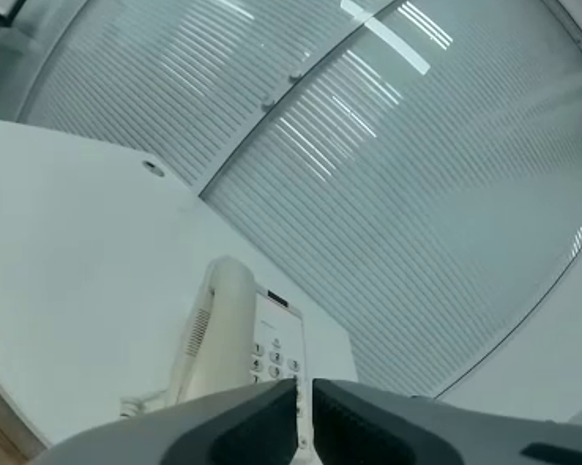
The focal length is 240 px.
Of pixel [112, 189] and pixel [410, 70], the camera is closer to pixel [112, 189].
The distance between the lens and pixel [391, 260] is 688 mm.
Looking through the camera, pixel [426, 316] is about 690 mm away.
